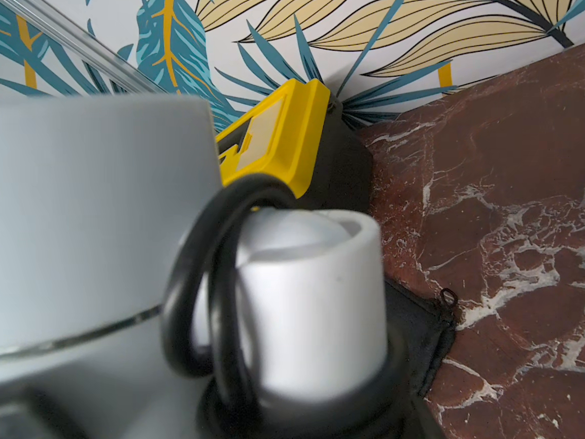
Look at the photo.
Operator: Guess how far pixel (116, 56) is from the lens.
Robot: 71.8 centimeters
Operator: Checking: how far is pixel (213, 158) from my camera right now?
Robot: 8.0 centimeters
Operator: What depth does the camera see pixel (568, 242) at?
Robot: 28.5 centimeters
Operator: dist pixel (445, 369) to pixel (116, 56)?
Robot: 76.4 centimeters
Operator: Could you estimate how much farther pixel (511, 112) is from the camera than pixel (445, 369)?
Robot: 6.7 centimeters
